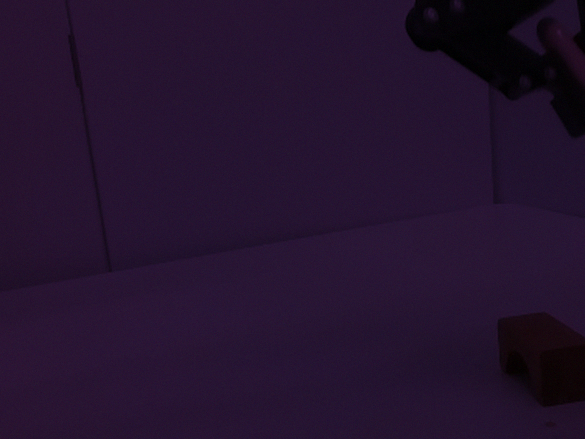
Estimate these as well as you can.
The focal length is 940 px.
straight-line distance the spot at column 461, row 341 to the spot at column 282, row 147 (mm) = 383
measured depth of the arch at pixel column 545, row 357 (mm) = 452
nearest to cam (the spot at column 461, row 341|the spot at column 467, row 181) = spot at column 461, row 341
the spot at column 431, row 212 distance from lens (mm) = 968
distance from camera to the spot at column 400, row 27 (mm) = 919
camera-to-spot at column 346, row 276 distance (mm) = 762
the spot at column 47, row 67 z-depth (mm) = 833
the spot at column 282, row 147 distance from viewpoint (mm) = 907
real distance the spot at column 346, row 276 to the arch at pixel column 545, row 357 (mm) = 320
